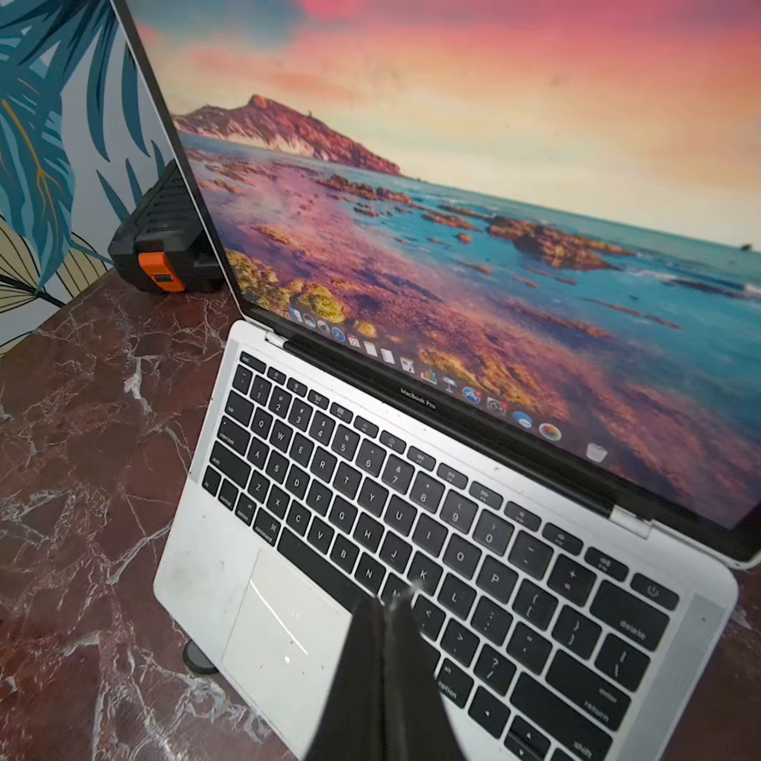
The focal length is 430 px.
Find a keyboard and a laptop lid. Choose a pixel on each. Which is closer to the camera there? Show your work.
Keyboard: pixel (540, 619), depth: about 20.0 cm
Laptop lid: pixel (616, 231), depth: about 12.3 cm
Compare the depths: 12.3 < 20.0
Answer: laptop lid
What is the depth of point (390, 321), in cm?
21.1
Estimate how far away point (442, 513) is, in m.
0.226
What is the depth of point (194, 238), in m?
0.497
